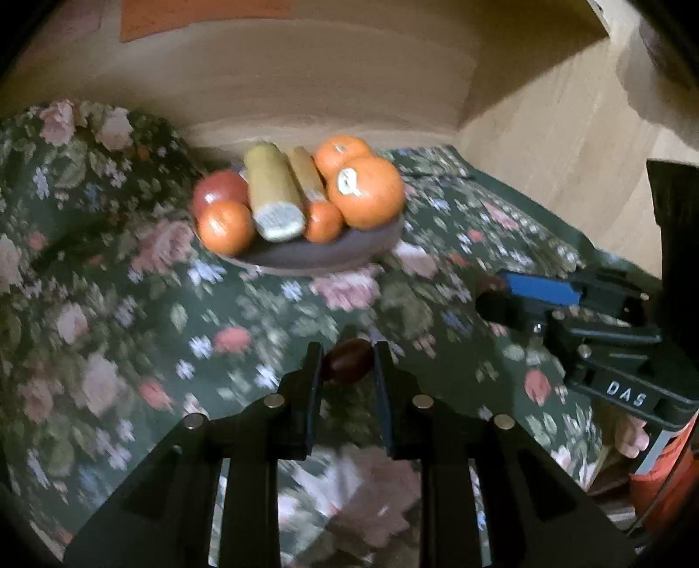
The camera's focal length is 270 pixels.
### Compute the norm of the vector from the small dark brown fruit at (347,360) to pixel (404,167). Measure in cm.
31.3 centimeters

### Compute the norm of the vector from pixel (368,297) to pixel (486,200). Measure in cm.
27.0 centimeters

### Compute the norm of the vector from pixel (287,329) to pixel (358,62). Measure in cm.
33.6 centimeters

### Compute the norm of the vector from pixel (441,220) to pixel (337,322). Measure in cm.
17.9 centimeters

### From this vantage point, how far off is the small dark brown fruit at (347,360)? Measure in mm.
116 millimeters

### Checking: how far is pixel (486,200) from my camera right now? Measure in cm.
33.9 centimeters

